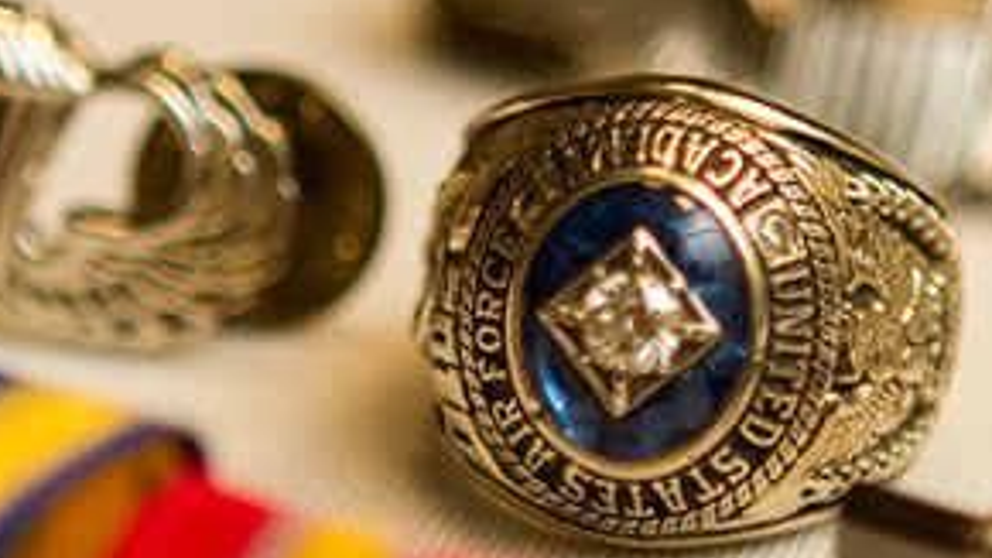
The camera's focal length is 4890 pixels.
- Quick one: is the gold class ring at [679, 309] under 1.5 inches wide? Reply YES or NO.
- YES
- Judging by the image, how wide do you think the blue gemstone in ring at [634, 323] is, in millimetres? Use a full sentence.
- Width-wise, the blue gemstone in ring at [634, 323] comes in at 10 millimetres.
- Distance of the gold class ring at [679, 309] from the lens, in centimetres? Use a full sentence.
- The distance between the lens and the gold class ring at [679, 309] is 21.4 centimetres.
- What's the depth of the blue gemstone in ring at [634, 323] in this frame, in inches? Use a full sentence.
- The estimated depth of the blue gemstone in ring at [634, 323] from the camera is 8.4 inches.
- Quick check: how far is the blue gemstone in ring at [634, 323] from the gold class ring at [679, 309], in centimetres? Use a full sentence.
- The blue gemstone in ring at [634, 323] and the gold class ring at [679, 309] sit about 0.2 centimetres from each other.
